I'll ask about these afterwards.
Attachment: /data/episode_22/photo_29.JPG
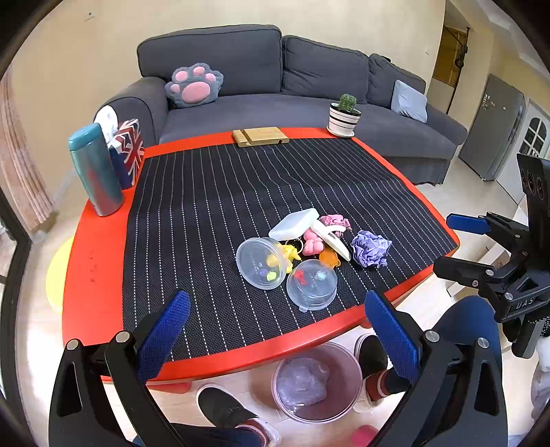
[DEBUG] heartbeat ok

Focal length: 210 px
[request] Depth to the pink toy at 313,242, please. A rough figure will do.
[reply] Roughly 10 inches.
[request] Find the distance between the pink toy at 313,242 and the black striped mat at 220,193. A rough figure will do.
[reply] Roughly 7 inches.
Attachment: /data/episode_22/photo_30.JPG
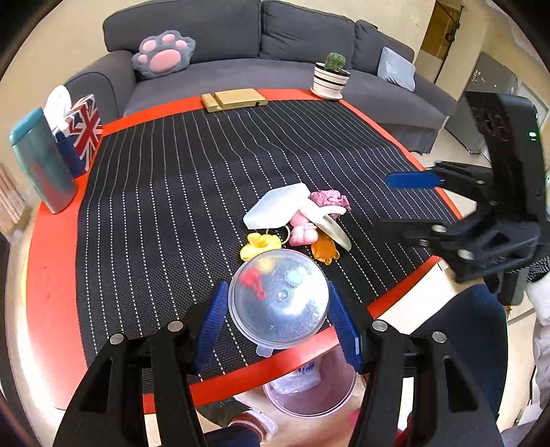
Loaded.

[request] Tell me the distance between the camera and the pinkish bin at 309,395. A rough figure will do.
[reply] Roughly 17 inches.
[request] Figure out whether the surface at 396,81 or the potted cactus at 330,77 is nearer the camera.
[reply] The potted cactus at 330,77.
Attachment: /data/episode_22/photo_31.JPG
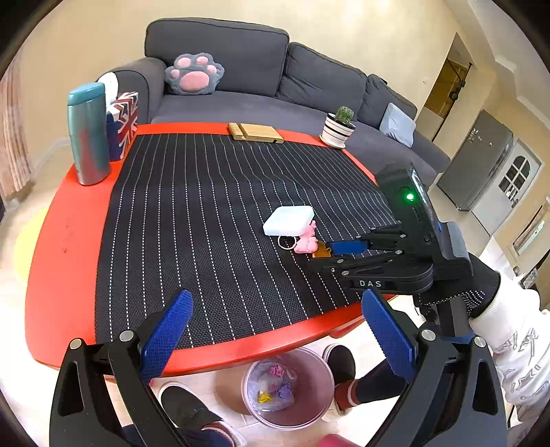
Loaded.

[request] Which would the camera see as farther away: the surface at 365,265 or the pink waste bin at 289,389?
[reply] The pink waste bin at 289,389.
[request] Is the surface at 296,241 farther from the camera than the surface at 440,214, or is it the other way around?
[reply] The surface at 440,214.
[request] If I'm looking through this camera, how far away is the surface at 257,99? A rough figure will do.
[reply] Roughly 37 inches.
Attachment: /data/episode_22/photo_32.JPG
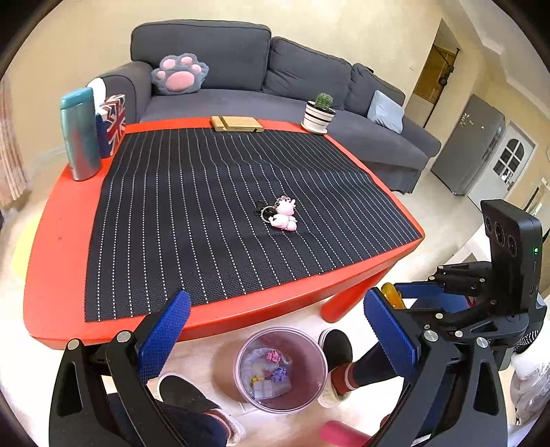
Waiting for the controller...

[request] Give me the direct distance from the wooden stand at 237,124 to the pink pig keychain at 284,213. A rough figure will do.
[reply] Roughly 13 inches.
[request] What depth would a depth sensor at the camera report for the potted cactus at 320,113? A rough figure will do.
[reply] Roughly 22 inches.
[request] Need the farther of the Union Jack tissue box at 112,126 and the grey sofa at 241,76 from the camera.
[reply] The grey sofa.
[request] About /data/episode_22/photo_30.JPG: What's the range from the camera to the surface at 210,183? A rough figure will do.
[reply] Roughly 10 inches.
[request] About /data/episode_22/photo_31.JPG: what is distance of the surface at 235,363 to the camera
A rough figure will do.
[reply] Roughly 7 inches.
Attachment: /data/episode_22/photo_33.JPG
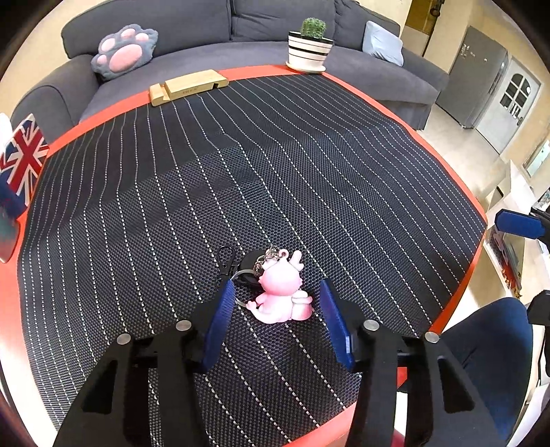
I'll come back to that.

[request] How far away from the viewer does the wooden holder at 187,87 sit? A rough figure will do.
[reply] Roughly 10 inches.
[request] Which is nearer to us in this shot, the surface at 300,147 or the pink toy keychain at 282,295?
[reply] The pink toy keychain at 282,295.
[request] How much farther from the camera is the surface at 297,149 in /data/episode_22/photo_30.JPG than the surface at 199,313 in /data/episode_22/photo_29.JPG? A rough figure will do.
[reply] 4 inches.
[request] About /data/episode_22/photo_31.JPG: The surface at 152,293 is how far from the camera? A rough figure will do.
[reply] Roughly 7 inches.
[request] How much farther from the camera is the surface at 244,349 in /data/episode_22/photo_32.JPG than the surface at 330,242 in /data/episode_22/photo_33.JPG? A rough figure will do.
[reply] 10 inches.
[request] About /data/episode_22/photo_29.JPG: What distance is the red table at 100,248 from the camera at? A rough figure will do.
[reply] Roughly 10 inches.
